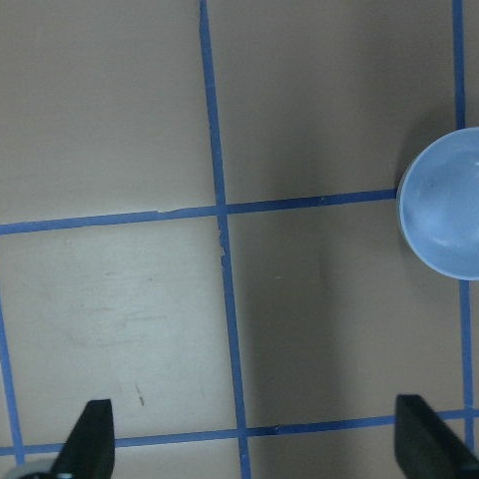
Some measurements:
In the direction the gripper is pointing, how far off is the blue bowl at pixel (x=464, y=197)?
a. 55.5 centimeters
b. 30.7 centimeters
Answer: b. 30.7 centimeters
How far is the blue bowl displaced vertically from the end effector's aim, in the end effector frame?
a. 6.7 centimeters up
b. 6.7 centimeters down
Answer: a. 6.7 centimeters up
How far apart sideways are the gripper tips and the blue bowl, and in what direction?
a. 23.1 centimeters left
b. 23.1 centimeters right
Answer: b. 23.1 centimeters right
